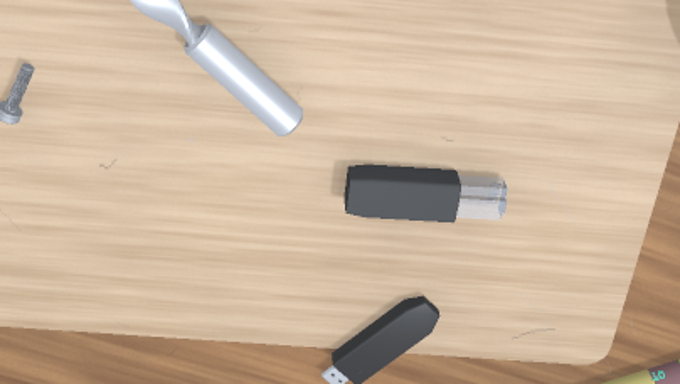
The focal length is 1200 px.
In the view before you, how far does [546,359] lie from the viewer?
42.5 cm

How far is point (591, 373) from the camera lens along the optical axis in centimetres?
43.0

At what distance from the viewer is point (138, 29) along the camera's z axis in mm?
350

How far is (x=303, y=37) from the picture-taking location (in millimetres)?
354
